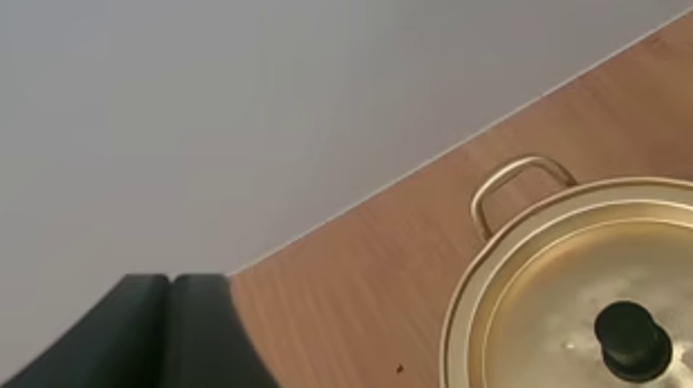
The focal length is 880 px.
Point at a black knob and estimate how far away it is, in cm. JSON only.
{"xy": [638, 350], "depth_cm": 34.2}
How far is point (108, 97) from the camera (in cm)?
46.2
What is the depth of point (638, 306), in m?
0.350
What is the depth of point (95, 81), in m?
0.453
